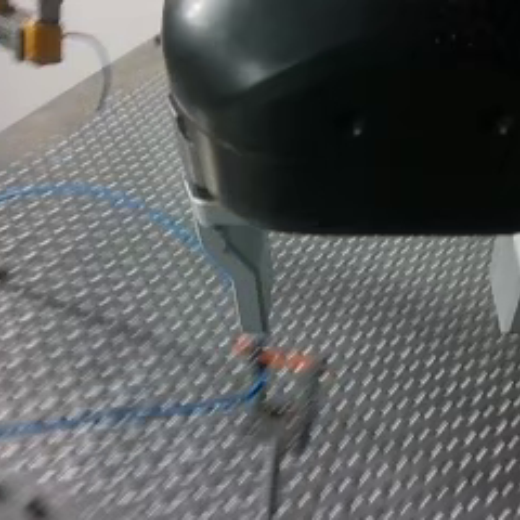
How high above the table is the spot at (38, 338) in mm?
0
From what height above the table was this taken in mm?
370
